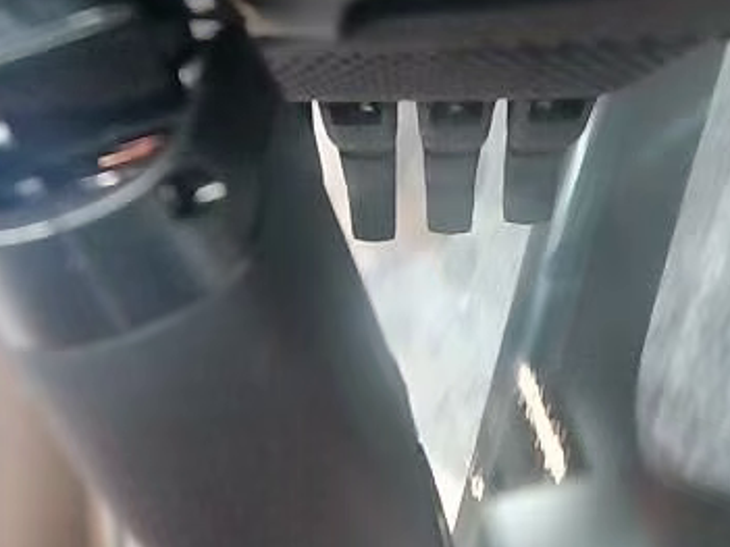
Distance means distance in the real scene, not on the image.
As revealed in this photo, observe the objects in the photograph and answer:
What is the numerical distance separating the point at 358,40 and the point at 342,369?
1.52 inches

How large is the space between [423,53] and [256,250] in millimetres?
27

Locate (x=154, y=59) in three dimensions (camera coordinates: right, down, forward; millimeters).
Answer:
(-18, -19, 56)

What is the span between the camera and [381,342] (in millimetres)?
86

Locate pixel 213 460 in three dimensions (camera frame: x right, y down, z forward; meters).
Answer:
(-0.018, 0.022, 0.076)

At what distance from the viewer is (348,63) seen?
74 millimetres

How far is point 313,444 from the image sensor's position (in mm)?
80

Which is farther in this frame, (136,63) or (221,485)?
(221,485)

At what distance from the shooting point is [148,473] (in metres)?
0.08

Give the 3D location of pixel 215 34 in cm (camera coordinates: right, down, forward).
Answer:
(-1.4, -2.2, 6.0)

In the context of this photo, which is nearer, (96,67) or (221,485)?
(96,67)

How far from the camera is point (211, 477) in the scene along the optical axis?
7.7 centimetres

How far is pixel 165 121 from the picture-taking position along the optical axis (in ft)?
0.19

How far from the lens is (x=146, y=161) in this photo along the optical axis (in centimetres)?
5.7

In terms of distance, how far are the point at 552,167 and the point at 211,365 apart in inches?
3.43

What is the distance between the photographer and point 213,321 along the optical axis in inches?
2.55

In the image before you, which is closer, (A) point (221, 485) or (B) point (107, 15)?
(B) point (107, 15)

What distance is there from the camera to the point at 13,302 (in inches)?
2.42
